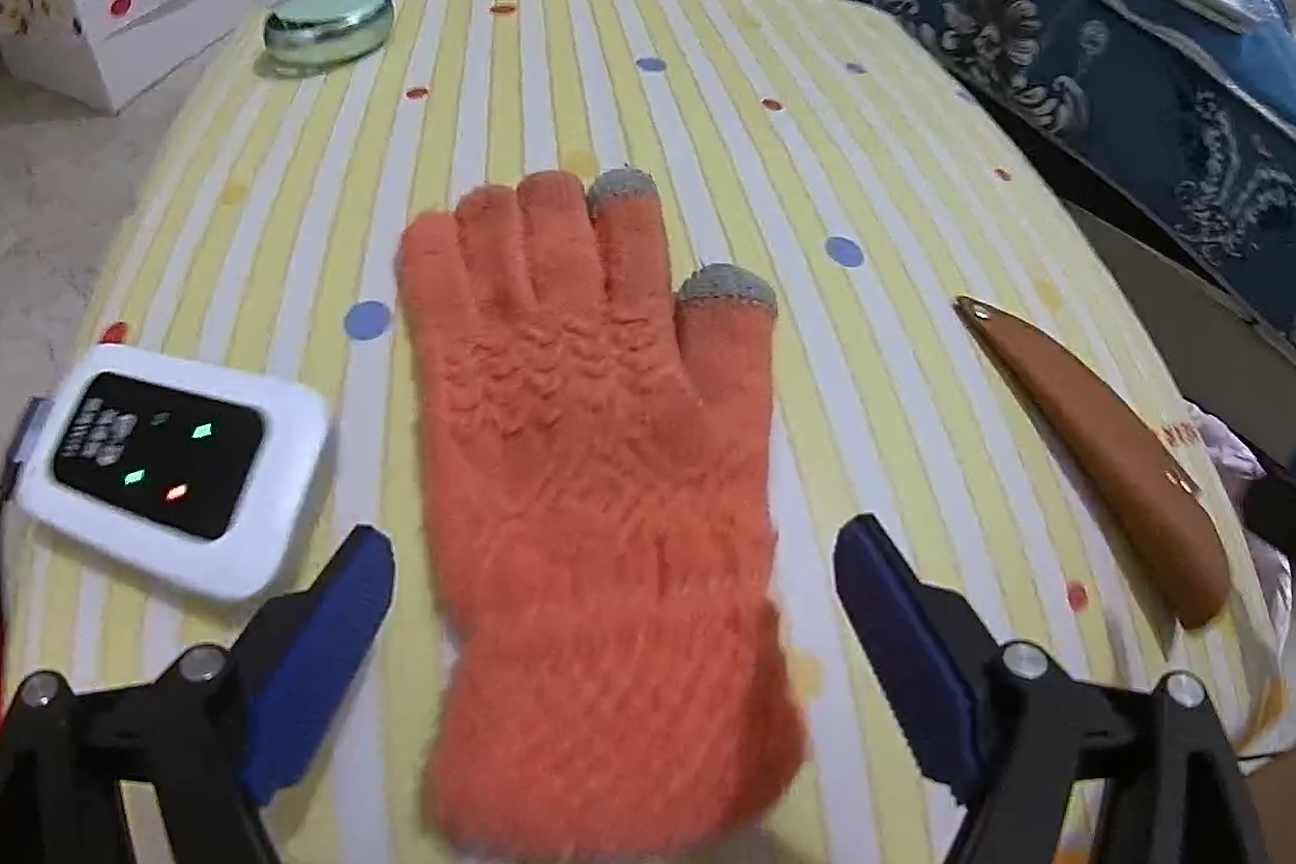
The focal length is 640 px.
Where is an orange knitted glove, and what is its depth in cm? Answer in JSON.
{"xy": [595, 477], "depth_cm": 14.8}
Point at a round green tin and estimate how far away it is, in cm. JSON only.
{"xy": [323, 28], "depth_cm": 25.4}
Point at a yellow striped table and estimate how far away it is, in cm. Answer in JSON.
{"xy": [719, 124], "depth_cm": 25.4}
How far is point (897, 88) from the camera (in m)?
0.303
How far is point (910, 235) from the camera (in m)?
0.227
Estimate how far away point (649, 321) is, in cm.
17.2
